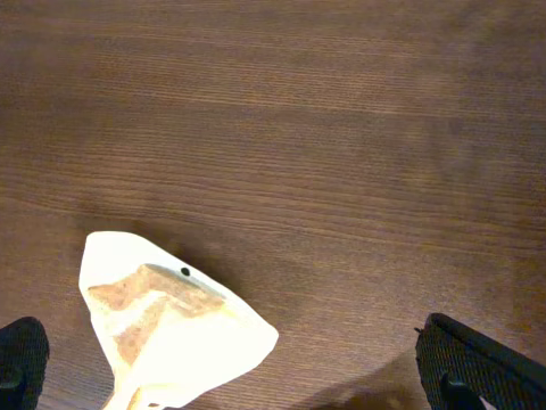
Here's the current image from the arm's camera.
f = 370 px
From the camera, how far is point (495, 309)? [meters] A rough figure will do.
Along the camera's viewing axis, point (495, 309) is 0.27 meters out.
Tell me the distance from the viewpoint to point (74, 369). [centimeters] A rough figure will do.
From where the picture was taken, point (74, 369) is about 27 centimeters away.
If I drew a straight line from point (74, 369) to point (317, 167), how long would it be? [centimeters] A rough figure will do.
From point (74, 369) to point (317, 167) it is 25 centimeters.
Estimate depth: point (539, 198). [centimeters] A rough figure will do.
Along the camera's viewing axis, point (539, 198) is 29 centimeters out.
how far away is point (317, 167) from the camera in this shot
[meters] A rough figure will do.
The camera is separated from point (317, 167) by 0.30 meters.
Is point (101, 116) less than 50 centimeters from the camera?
Yes
